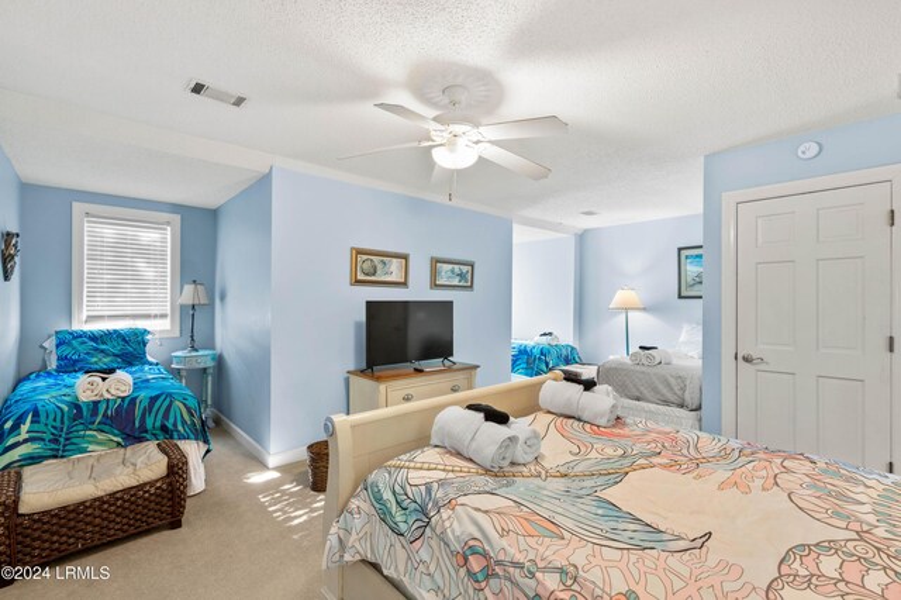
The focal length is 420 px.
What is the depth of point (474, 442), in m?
1.635
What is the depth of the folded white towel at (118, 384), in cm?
265.6
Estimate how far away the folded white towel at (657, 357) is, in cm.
411.3
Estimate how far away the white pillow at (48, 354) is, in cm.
370.1
